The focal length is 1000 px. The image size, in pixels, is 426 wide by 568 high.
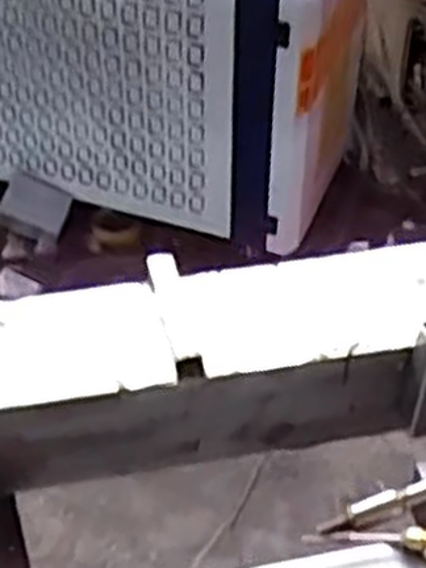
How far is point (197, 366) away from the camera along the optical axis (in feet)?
2.175

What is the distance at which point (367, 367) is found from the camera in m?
0.700

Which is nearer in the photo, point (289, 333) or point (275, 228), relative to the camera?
point (289, 333)

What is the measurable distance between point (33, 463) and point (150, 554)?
0.756m

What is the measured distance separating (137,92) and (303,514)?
68.4 cm

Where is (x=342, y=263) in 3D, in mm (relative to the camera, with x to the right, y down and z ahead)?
(95, -15, 742)

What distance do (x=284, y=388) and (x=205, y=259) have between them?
1.056 meters

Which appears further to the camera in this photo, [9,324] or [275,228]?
[275,228]

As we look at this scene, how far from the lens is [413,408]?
0.726 metres

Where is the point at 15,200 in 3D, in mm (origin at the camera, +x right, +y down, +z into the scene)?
(-351, -148, 1749)

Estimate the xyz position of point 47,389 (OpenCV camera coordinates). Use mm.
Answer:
(-110, 71, 661)

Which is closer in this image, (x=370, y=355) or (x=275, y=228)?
(x=370, y=355)

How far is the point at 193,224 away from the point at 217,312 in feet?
3.286

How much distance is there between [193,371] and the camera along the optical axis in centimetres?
66.4

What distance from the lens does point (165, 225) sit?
5.616 ft

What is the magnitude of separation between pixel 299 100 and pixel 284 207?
21.1 cm

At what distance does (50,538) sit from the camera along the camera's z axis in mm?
1364

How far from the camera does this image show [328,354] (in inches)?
27.19

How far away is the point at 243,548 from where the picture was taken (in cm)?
142.4

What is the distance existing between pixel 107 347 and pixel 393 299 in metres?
0.210

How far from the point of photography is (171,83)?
4.939ft
